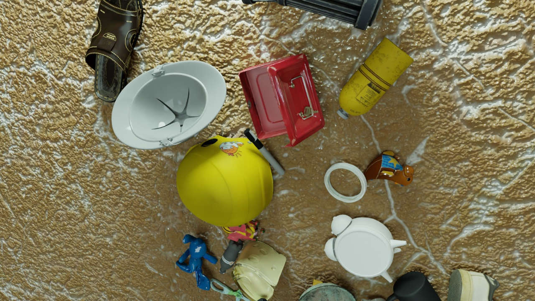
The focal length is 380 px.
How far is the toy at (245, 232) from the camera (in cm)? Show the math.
Opposite edges: (227, 238), (264, 229)
Actual size ≈ 9.2 cm
Size in pixels = sqrt((264 - 227)^2 + (238 - 229)^2) = 38 px
Distance = focal length * actual size / size in pixels = 380 * 9.2 / 38 = 92.0 cm
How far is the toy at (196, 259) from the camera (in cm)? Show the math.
Opposite edges: (186, 234), (208, 290)
Actual size ≈ 15.6 cm
Size in pixels = sqrt((208 - 186)^2 + (290 - 234)^2) = 60 px
Distance = focal length * actual size / size in pixels = 380 * 15.6 / 60 = 98.8 cm
